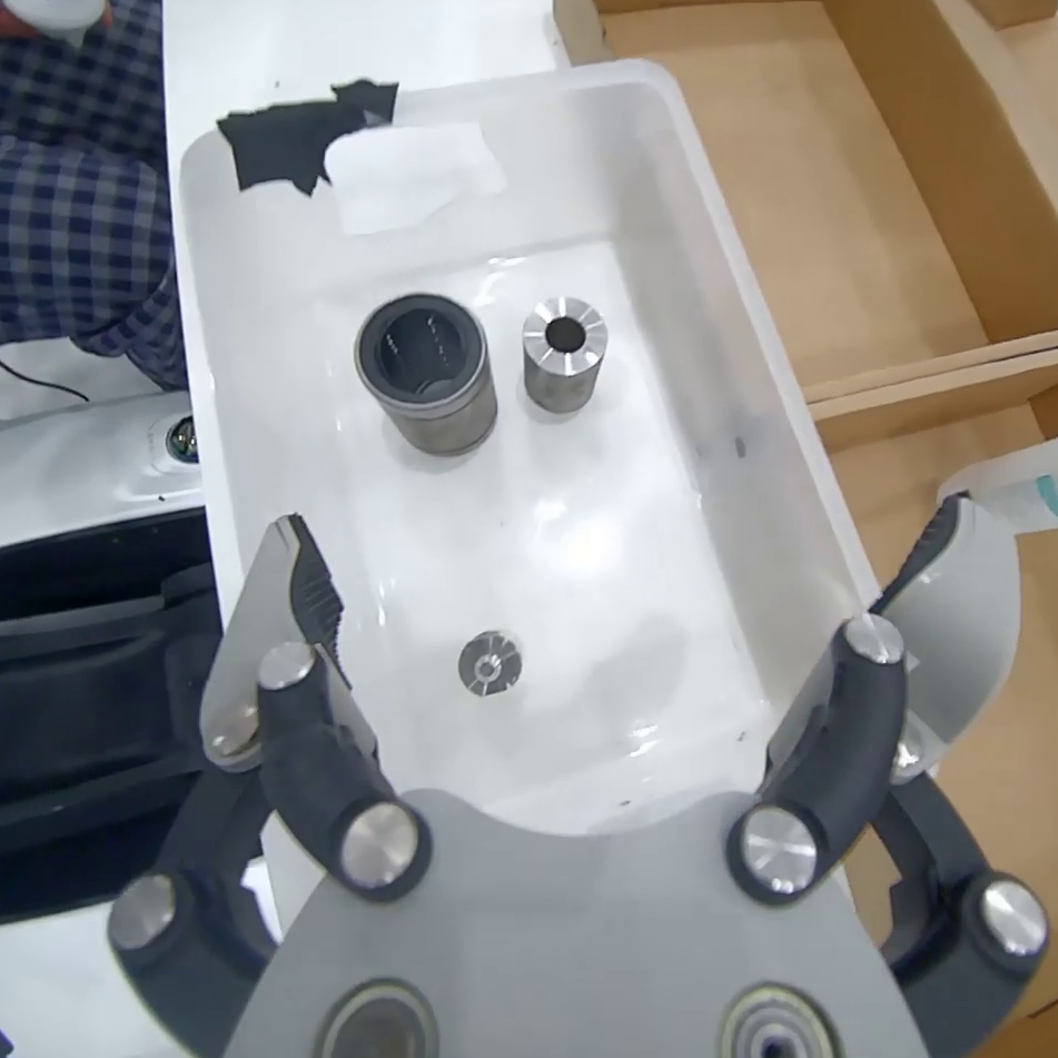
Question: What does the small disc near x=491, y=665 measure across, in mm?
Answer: approximately 24 mm

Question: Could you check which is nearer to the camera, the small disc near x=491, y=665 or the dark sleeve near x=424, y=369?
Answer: the small disc

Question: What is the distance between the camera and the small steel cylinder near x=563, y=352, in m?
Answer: approximately 0.252 m

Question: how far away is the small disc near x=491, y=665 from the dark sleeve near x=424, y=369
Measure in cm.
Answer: approximately 13.5 cm

